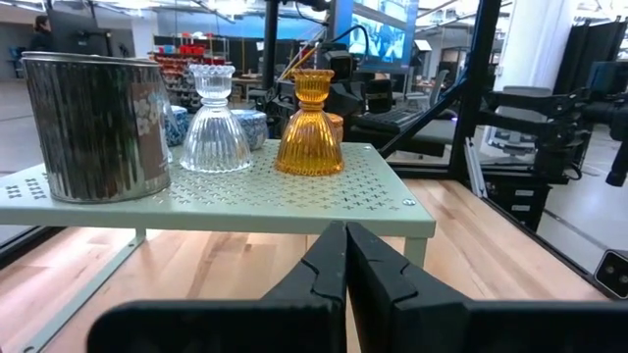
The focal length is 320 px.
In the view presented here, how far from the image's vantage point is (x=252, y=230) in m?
0.21

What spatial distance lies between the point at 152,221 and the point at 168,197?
0.087ft

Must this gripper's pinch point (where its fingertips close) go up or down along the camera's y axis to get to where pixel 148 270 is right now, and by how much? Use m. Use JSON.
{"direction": "down", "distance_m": 0.093}

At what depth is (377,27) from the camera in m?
1.14

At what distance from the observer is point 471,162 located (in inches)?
28.90

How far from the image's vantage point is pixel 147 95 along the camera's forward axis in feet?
0.72

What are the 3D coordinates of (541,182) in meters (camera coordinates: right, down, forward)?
(0.569, 0.007, 0.798)

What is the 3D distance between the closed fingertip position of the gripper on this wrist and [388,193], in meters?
0.15

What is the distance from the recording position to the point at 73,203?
218 mm

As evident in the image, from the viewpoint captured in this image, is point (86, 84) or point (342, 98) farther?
point (342, 98)

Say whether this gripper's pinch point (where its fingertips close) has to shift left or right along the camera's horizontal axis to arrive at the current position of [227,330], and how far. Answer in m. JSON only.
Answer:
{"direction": "left", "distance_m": 0.020}

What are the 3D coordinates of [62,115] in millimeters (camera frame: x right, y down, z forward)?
(-159, -40, 196)

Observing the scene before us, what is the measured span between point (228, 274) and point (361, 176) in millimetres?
213

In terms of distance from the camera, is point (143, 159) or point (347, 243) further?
point (143, 159)

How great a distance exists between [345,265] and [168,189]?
21.1cm

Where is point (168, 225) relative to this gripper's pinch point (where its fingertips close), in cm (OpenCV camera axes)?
(-11.0, 1.1, 10.2)

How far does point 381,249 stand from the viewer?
0.08 meters

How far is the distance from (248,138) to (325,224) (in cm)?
18.8

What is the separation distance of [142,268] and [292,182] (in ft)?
0.83

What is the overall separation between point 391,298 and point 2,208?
0.854 ft

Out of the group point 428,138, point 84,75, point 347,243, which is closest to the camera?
point 347,243

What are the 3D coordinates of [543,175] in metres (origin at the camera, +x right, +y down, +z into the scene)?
(0.568, -0.012, 0.790)

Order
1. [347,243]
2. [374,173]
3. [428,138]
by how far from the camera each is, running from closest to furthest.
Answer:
[347,243], [374,173], [428,138]

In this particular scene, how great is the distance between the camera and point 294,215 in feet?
0.71

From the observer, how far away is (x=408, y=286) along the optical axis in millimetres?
63

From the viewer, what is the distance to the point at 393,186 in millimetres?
271

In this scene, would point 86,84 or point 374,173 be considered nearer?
point 86,84
